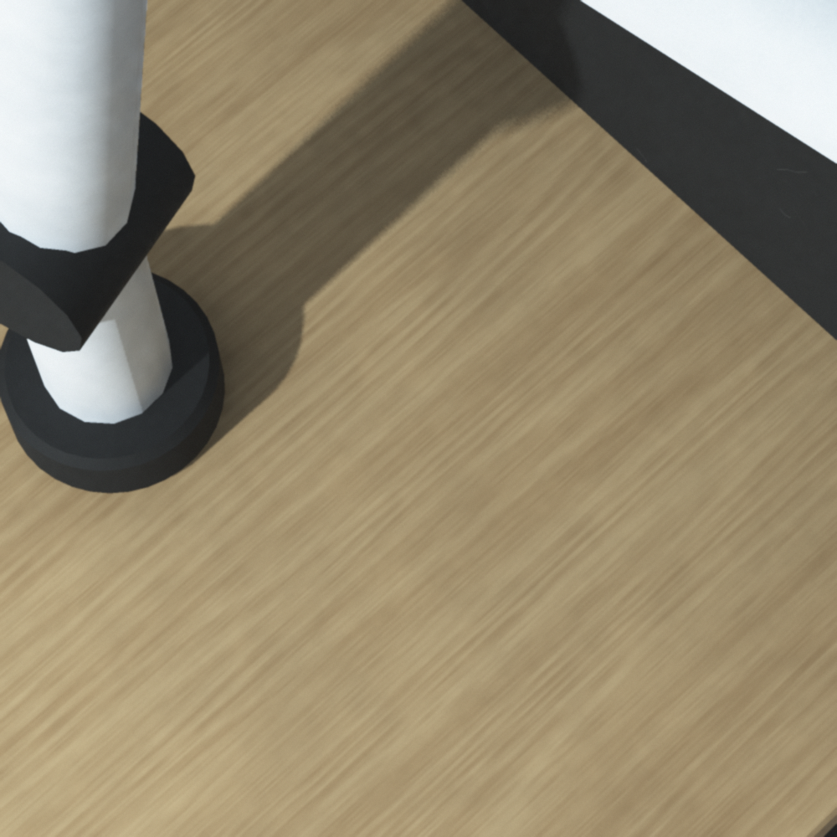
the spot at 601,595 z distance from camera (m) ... 1.2
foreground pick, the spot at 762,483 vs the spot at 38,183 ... spot at 38,183
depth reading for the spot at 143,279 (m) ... 1.2
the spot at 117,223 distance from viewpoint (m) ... 1.1
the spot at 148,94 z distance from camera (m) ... 1.3
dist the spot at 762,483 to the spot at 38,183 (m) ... 0.4
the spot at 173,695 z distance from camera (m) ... 1.2
